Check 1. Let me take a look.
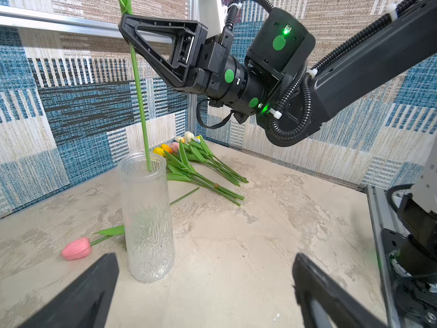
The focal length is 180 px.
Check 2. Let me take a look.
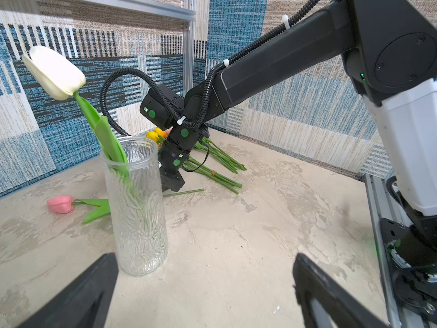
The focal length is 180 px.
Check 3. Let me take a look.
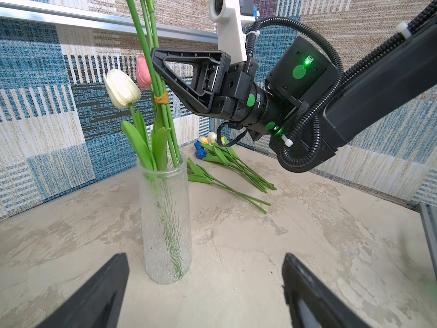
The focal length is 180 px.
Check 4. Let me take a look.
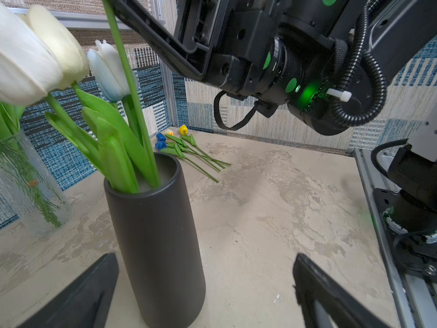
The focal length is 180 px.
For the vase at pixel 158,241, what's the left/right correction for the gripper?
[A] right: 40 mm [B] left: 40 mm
B

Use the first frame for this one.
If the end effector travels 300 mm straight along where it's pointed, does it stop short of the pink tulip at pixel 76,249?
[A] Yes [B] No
B

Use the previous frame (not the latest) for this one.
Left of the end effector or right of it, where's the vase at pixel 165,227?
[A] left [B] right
A

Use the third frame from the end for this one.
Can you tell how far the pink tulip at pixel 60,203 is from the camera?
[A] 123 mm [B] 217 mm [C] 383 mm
C

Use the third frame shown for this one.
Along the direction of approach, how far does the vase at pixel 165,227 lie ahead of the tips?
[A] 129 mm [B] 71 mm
A

